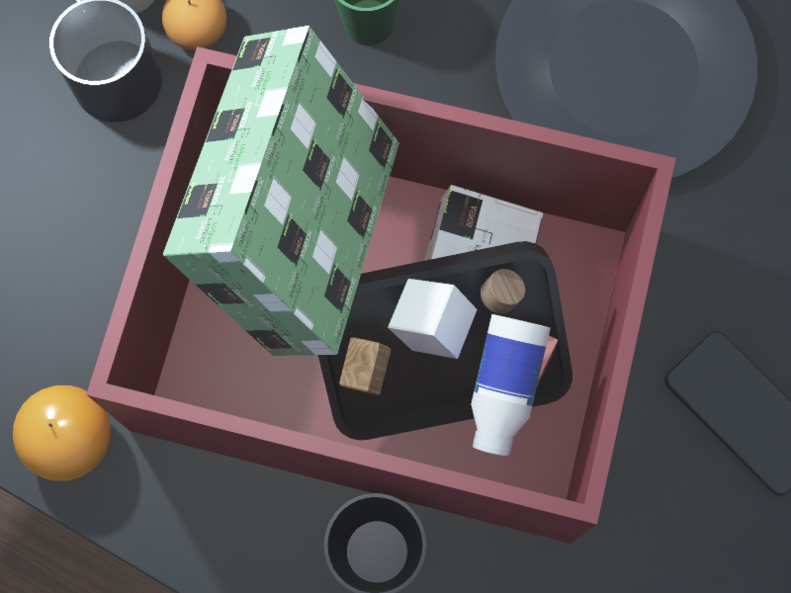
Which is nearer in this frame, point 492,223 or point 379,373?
point 379,373

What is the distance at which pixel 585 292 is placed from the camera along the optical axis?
48.68 inches

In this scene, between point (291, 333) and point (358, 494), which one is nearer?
point (291, 333)

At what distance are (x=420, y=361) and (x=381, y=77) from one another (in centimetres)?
30.2

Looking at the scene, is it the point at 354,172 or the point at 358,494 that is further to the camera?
the point at 358,494

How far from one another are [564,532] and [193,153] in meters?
0.439

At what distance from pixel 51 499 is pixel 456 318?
1.313 ft

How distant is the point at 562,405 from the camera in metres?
1.209

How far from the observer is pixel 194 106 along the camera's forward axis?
110.9cm

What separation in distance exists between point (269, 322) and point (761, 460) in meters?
0.459

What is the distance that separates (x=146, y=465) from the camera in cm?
120.2

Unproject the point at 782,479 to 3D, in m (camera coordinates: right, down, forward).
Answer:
(0.337, 0.159, 1.185)

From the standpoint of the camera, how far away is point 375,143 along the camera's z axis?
112.1 cm

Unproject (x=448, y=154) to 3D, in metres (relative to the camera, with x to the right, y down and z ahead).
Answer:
(0.046, -0.122, 1.176)

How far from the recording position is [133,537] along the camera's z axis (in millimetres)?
1186

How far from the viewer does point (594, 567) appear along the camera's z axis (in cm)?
117.5

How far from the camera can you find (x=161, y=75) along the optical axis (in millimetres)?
1298

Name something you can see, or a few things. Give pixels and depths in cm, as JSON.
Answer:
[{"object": "plate", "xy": [631, 72], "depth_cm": 129.1}, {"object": "cylinder", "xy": [502, 291], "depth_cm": 110.1}]
